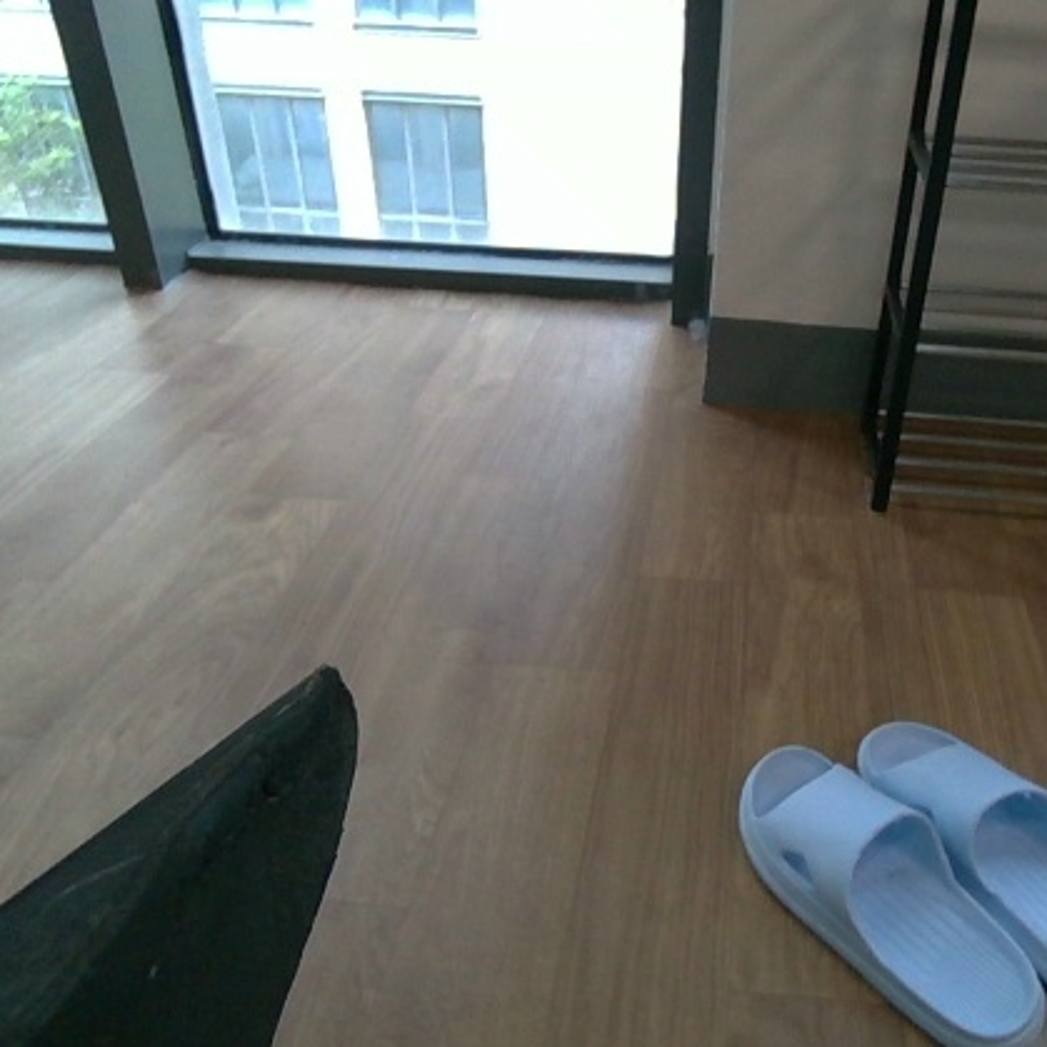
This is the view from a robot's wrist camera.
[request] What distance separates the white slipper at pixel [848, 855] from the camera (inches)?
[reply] 25.4
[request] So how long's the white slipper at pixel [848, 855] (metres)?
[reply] 0.245
